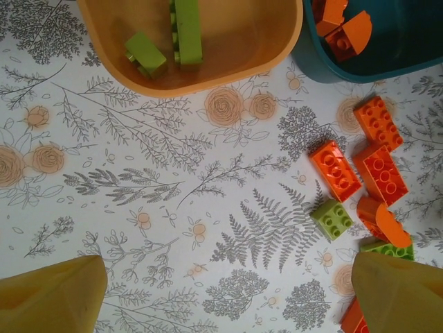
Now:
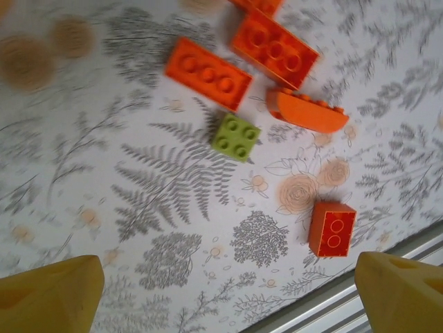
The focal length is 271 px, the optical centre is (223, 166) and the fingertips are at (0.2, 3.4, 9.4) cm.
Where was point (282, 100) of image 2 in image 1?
[380, 211]
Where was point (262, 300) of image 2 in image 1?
out of view
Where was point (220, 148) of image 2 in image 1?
[324, 223]
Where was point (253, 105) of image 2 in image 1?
[349, 202]
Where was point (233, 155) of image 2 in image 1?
[330, 231]
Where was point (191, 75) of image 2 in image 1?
[325, 165]
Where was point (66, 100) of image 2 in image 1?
[236, 141]
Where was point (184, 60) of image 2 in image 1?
[326, 155]
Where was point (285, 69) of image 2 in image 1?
[385, 191]
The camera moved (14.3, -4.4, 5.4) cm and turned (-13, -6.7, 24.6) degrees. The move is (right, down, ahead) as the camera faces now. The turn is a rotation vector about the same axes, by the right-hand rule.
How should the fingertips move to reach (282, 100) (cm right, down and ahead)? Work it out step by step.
Same point in image 1: (380, 211)
Lens distortion: small
Without the rotation = (380, 211) rotated by (13, 6.7, -24.6) degrees = (420, 69)
Shift in x = 420 − 282 = 138 px
Pixels from centre = 420 − 223 = 197 px
Depth = (focal length × move right − pixels from centre × move ahead) / shift = (271 × 14.3 − 197 × 5.4) / 138 = (3875.3 − 1063.8) / 138 = 2811.5 / 138 = 20.4 cm
Right of the camera = (x − centre x) × depth / focal length = (282 − 223) × 20.4 / 271 = 4.4 cm
Down from the camera = (y − centre y) × depth / focal length = (100 − 166) × 20.4 / 271 = -5.0 cm
Offset = (right, down, depth) − fingertips = (4.4, -5.0, 20.4) − (0.2, 3.4, 9.4) = (4.2, -8.4, 11.0) cm
Between the fingers? no
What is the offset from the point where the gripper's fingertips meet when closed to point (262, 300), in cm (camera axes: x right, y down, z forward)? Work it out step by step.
Same point in image 1: out of view, so can't triangulate
Estimated depth ≈ 28.8 cm
Right of the camera = (x − centre x) × depth / focal length = (262 − 223) × 28.8 / 271 = 4.1 cm
Down from the camera = (y − centre y) × depth / focal length = (300 − 166) × 28.8 / 271 = 14.2 cm
Offset = (right, down, depth) − fingertips = (4.1, 14.2, 28.8) − (0.2, 3.4, 9.4) = (3.9, 10.8, 19.4) cm
Between the fingers? no
